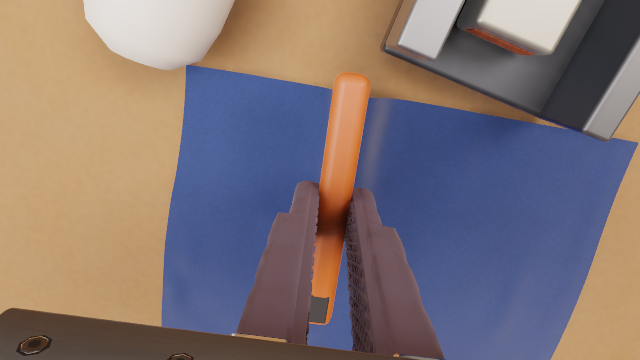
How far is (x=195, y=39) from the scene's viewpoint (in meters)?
0.19

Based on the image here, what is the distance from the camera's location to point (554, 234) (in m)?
0.27

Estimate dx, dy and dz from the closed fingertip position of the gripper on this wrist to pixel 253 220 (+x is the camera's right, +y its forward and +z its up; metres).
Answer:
(-0.052, 0.070, -0.014)

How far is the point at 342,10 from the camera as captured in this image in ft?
0.77

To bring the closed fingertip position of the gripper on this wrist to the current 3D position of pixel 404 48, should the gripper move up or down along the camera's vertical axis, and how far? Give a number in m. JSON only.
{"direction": "up", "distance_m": 0.072}

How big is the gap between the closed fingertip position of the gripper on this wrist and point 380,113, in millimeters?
70

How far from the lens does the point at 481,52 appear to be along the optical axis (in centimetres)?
21.9

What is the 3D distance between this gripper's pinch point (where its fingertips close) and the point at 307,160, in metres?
0.06

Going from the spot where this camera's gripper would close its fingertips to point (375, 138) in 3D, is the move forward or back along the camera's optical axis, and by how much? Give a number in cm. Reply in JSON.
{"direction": "forward", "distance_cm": 4.1}

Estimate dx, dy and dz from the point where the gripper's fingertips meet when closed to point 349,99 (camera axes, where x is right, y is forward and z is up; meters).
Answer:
(0.007, -0.033, 0.048)

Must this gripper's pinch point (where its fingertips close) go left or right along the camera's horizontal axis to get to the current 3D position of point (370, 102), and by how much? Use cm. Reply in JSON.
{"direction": "right", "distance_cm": 2.3}

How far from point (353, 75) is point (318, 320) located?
12.4 cm

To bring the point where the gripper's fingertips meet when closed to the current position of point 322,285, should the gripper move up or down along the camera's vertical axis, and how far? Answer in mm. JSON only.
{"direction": "down", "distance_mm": 39}

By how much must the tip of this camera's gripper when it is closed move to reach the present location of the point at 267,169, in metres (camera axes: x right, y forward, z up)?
(-0.041, 0.058, 0.021)

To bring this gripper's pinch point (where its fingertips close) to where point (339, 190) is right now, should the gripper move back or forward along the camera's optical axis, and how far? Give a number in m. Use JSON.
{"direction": "back", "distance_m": 0.020}

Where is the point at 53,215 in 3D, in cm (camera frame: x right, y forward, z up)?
(-18.6, 28.3, -2.5)

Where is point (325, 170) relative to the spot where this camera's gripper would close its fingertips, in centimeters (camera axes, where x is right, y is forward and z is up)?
(-0.4, -2.1, 1.8)

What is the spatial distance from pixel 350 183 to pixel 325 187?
0.039ft

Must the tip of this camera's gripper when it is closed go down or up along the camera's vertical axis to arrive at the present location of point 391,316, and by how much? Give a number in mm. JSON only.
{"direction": "down", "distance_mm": 22}
